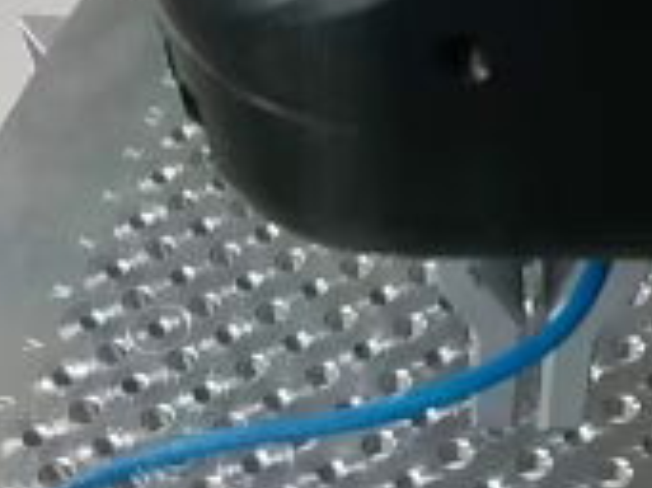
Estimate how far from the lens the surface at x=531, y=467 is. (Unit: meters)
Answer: 0.283 m.
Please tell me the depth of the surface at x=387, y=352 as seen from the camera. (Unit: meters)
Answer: 0.308 m.
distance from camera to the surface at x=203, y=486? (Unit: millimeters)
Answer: 289 mm.
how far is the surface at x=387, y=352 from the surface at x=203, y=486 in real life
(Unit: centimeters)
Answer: 5.9 cm.
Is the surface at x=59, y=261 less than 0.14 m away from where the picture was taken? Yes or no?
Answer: No.
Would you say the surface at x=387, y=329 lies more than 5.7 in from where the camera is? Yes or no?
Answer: Yes.
